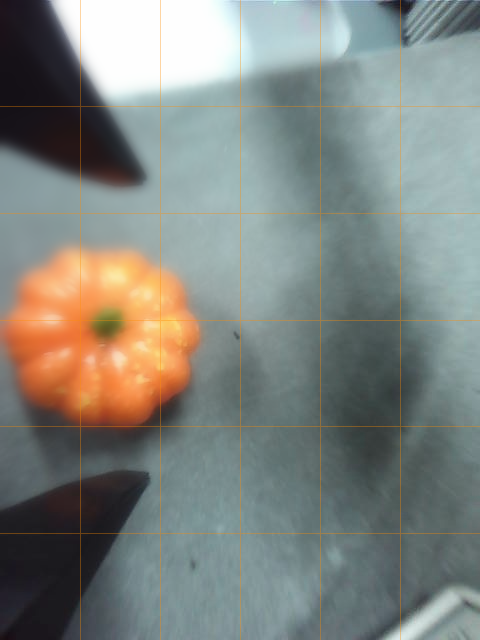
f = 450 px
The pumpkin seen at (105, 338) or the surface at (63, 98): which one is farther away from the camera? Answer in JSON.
{"result": "pumpkin seen at (105, 338)"}

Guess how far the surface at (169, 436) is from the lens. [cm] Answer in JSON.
{"result_cm": 23.9}

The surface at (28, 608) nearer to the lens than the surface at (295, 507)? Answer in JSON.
{"result": true}

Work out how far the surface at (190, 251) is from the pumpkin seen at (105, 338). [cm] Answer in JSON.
{"result_cm": 9.2}

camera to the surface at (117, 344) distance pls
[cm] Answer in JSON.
{"result_cm": 18.8}

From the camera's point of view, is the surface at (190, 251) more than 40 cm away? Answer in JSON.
{"result": false}

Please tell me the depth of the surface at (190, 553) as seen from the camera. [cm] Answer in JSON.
{"result_cm": 23.2}

